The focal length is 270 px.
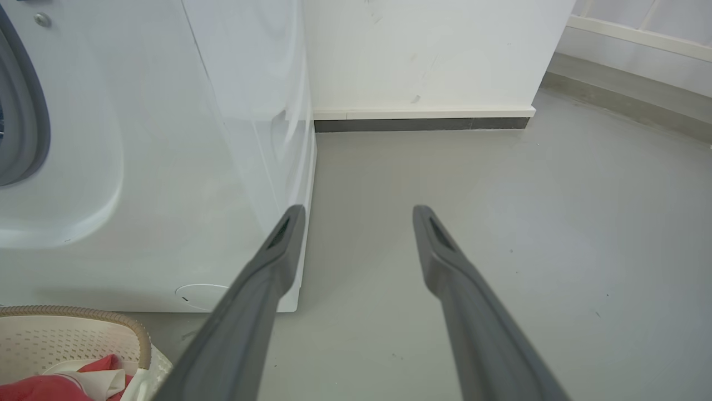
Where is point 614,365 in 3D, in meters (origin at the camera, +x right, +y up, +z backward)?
(0.425, -0.277, -0.423)

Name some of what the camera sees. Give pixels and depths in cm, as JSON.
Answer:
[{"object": "washing machine", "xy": [138, 167], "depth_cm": 22.6}]

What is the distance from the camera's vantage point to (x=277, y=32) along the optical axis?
374mm

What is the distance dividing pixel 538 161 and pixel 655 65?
90.5cm

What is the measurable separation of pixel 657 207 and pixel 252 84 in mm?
971

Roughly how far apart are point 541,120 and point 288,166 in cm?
93.8

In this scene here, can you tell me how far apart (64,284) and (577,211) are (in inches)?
39.75

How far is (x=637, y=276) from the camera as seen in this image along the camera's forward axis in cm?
53.4

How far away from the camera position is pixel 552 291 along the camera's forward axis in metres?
0.516

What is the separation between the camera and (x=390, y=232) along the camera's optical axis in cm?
61.5

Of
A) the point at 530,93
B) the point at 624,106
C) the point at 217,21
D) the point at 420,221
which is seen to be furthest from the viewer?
the point at 624,106

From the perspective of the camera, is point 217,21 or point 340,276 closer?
point 217,21

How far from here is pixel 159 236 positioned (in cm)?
29.6

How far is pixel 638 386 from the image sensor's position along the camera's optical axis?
398 mm

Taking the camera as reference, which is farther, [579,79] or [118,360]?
[579,79]

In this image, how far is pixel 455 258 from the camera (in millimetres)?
84

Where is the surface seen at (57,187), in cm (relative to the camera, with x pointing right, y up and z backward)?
(-30.6, 1.0, -26.8)

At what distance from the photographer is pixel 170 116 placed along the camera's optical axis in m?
0.195
